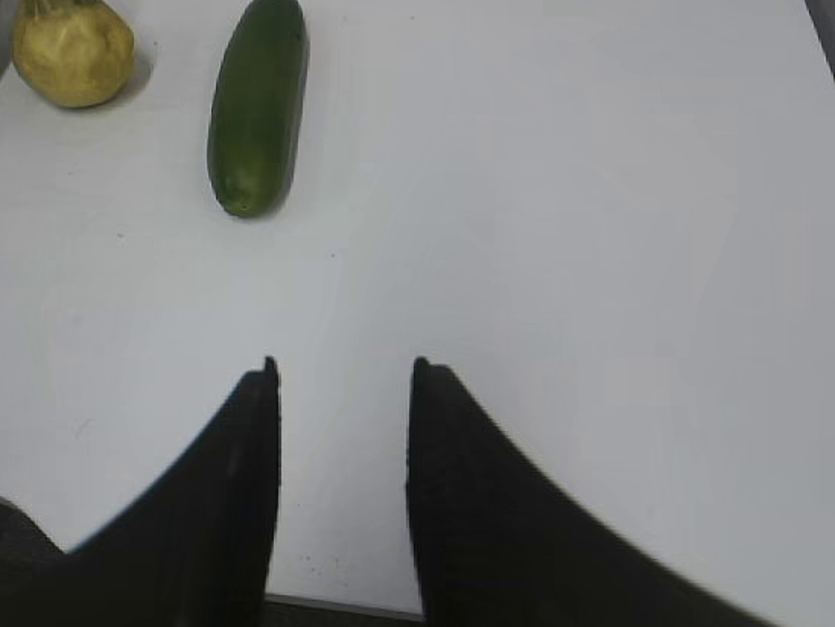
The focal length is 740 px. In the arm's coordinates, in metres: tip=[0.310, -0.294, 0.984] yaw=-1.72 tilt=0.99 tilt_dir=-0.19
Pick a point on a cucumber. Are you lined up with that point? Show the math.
Cucumber: at (259, 101)
Spot straight below the gripper: (304, 607)
Error right in the picture ~ -0.030 m
Error up in the picture ~ 0.253 m
Picture right, in the arm's axes = (cos(yaw), sin(yaw)) = (cos(-1.72), sin(-1.72)) = (-0.149, -0.989)
Picture up, in the arm's axes = (-sin(yaw), cos(yaw)) = (0.989, -0.149)
Move = error right * picture right + error up * picture up = -0.030 * (-0.149, -0.989) + 0.253 * (0.989, -0.149) = (0.255, -0.008) m
Target = tip + move = (0.310, -0.294) + (0.255, -0.008) = (0.565, -0.302) m
Distance to move = sqrt(0.255**2 + (-0.008)**2) = 0.255 m
Lined up (within 0.02 m)? 0.255 >= 0.02, so no
